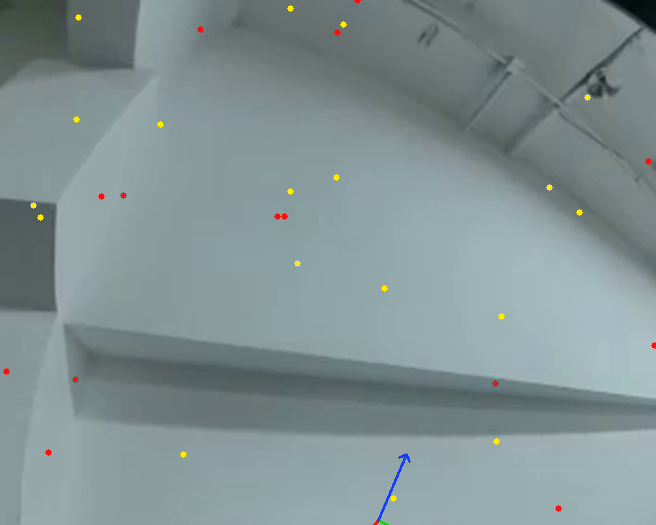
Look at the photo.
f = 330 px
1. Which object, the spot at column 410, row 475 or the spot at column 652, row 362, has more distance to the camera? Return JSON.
{"result": "spot at column 652, row 362"}
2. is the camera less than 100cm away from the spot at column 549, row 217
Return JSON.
{"result": false}
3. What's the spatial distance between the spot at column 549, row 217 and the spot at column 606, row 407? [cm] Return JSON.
{"result_cm": 111.7}
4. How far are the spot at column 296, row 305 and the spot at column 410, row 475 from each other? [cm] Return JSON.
{"result_cm": 53.3}
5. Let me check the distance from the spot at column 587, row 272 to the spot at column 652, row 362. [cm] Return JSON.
{"result_cm": 72.7}
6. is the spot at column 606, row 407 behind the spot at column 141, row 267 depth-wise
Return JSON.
{"result": true}
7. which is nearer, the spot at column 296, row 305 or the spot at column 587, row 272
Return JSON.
{"result": "spot at column 296, row 305"}
